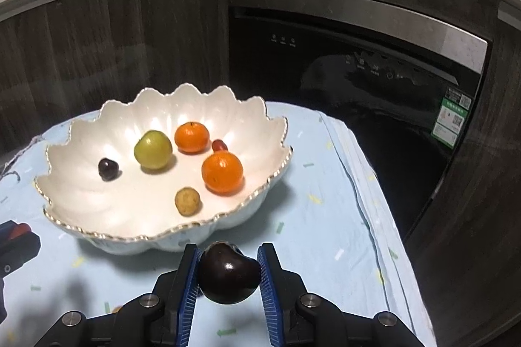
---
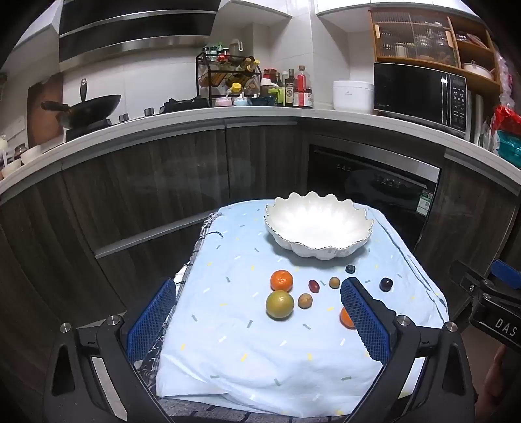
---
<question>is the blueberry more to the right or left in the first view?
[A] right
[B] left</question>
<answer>B</answer>
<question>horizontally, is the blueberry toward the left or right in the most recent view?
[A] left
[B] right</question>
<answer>B</answer>
